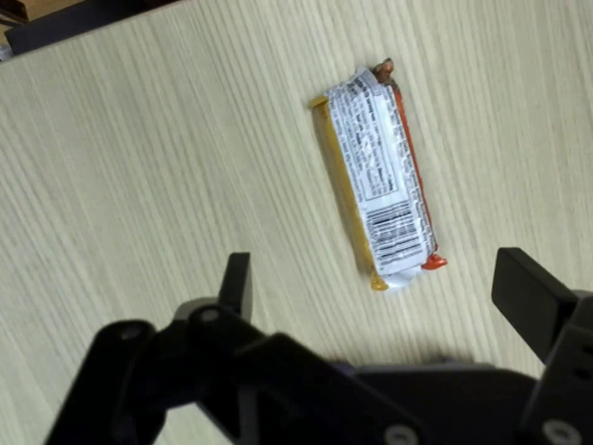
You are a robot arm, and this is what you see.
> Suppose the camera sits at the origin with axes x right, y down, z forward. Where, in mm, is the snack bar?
(48, -23, 239)
